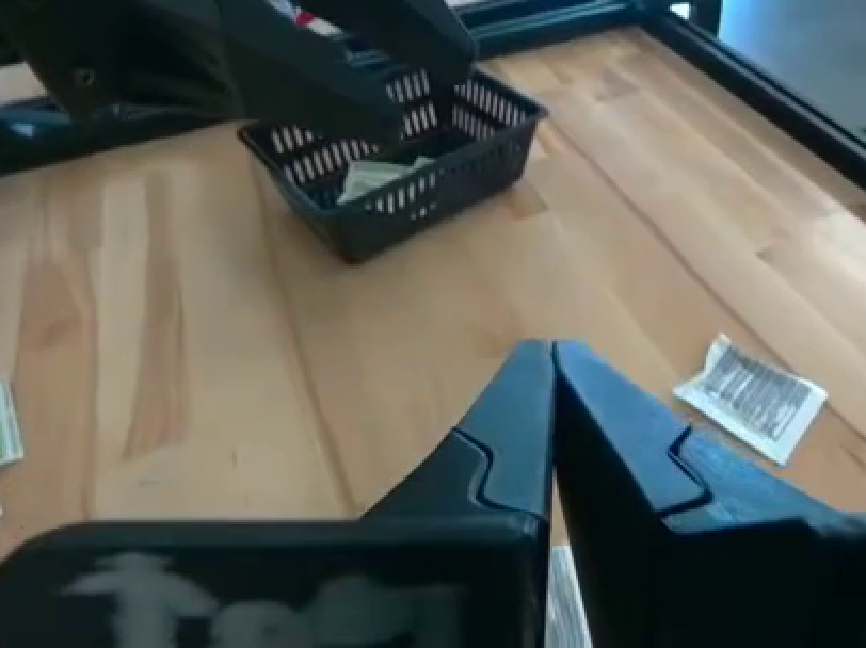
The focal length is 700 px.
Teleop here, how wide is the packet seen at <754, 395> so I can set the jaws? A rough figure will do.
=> ~0.05 m.
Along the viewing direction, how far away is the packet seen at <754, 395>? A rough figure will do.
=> ~0.32 m.
